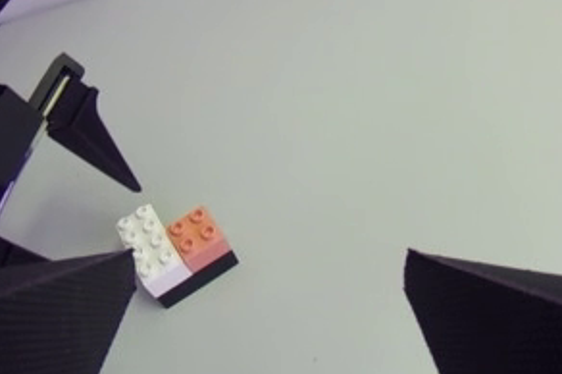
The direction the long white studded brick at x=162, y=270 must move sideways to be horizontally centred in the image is right.
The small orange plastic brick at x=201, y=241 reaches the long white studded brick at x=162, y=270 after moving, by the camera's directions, 2.5 centimeters to the left, 1.9 centimeters down and 0.6 centimeters back.
